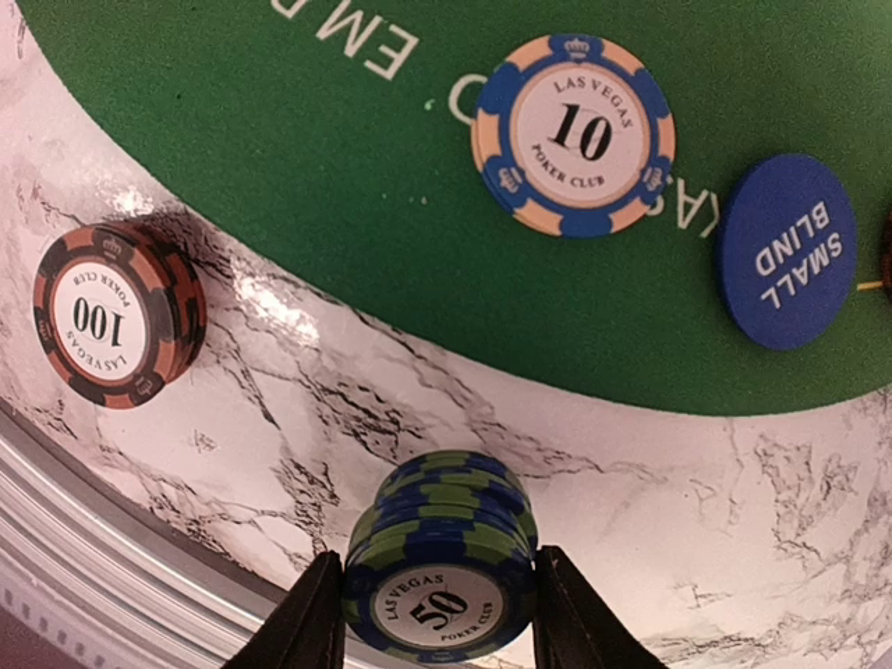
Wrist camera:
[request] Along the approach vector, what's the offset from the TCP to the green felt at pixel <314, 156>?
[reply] 3.3 cm.
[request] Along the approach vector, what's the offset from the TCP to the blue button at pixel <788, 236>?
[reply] 2.9 cm.
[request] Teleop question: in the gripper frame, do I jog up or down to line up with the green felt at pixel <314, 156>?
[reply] Up.
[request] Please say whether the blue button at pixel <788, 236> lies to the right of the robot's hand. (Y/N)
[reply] Y.
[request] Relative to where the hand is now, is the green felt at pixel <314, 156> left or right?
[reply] Left.
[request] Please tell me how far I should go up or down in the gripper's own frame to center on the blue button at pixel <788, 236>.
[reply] Up 6.8 cm.
